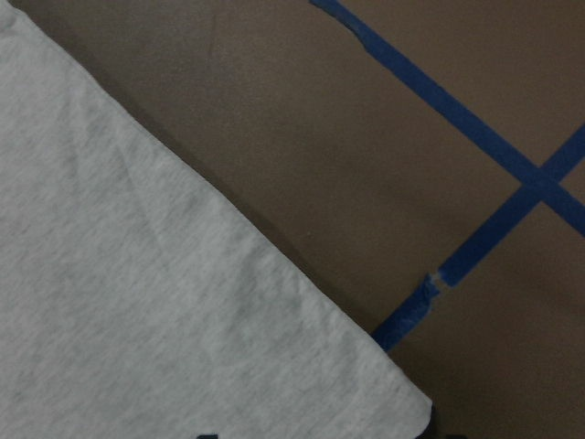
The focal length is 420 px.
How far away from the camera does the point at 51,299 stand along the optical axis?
0.21 meters

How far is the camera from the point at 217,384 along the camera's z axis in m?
0.18

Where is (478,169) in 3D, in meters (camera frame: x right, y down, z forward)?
(0.083, -0.022, 0.190)

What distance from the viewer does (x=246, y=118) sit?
21.1 cm

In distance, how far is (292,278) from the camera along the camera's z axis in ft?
0.61

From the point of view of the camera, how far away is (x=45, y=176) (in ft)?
0.72

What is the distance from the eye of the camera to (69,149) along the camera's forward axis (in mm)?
221

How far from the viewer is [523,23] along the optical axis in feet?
0.65

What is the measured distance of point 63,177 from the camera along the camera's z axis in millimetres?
218

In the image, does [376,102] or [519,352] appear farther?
[376,102]

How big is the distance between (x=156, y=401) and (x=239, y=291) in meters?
0.06

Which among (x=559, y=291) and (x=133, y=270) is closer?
(x=559, y=291)

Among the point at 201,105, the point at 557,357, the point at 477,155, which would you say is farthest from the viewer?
the point at 201,105

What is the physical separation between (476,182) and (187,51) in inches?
6.27

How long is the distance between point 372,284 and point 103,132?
155 mm

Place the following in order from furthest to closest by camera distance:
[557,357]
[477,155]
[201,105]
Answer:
[201,105] → [477,155] → [557,357]

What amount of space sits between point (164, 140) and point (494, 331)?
178mm

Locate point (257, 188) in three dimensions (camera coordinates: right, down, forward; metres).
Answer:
(-0.018, -0.014, 0.204)

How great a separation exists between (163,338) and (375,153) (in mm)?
130

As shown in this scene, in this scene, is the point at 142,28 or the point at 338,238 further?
the point at 142,28

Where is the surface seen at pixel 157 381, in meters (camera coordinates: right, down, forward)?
(-0.061, 0.073, 0.189)

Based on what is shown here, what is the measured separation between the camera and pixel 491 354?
0.572 feet

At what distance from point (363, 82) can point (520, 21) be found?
0.08 m
